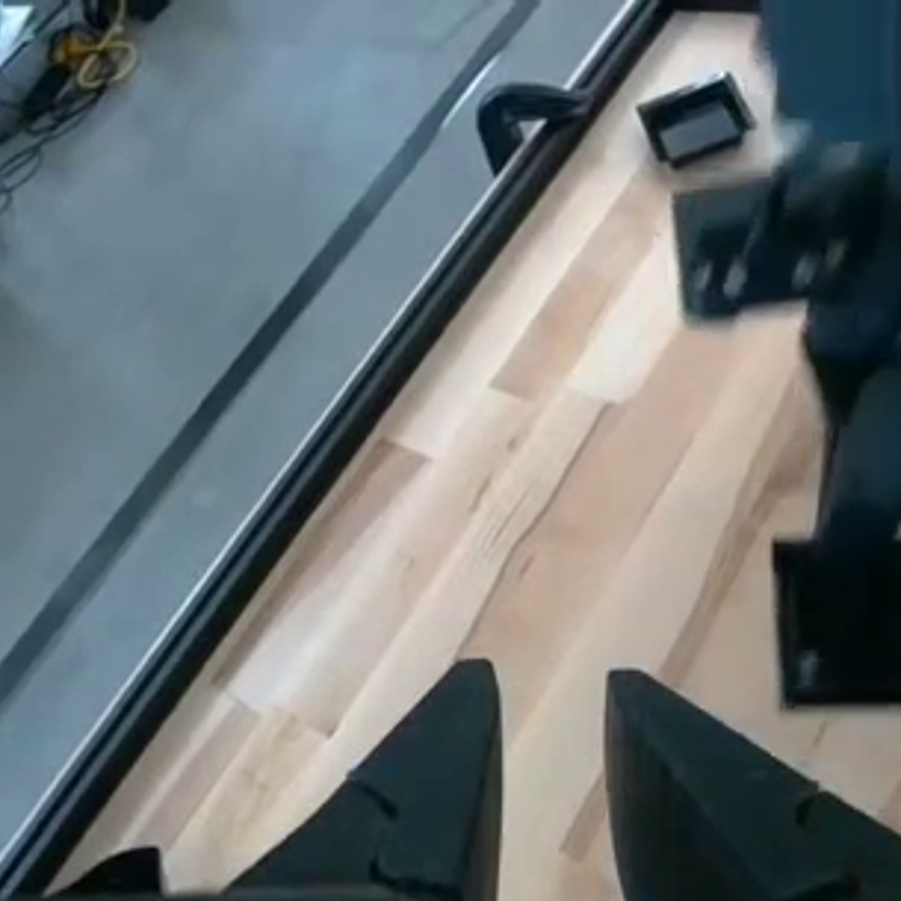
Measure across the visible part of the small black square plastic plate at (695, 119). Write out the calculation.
True span ≈ 5.9 cm
Edges: (651, 138), (742, 103)
Span in pixels = √((742 − 651)² + (138 − 103)²) = 97 px
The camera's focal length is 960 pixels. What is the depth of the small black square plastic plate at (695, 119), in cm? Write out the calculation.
Distance = focal length × true span / span in pixels = 960 × 5.9 / 97 = 58.4 cm
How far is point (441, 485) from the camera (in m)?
0.541
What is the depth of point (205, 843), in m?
0.481
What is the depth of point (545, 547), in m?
0.498
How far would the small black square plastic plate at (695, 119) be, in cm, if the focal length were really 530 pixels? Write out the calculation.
Distance = focal length × true span / span in pixels = 530 × 5.9 / 97 = 32.2 cm
